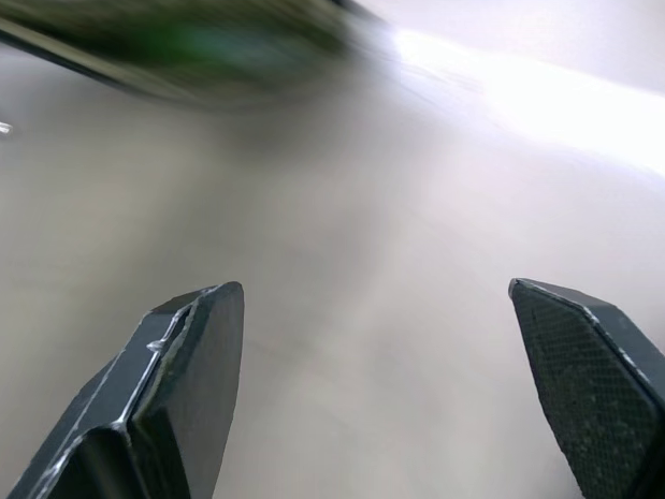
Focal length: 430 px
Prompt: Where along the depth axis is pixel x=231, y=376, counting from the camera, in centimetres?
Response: About 8.5cm from the camera.

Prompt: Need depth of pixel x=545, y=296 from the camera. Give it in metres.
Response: About 0.084m.

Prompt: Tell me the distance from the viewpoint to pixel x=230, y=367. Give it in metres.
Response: Approximately 0.084m.

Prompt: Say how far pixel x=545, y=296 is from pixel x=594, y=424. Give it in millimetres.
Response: 25mm or so.

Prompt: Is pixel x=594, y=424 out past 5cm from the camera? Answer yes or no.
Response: yes

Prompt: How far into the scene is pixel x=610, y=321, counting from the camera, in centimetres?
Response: That's 7.0cm.

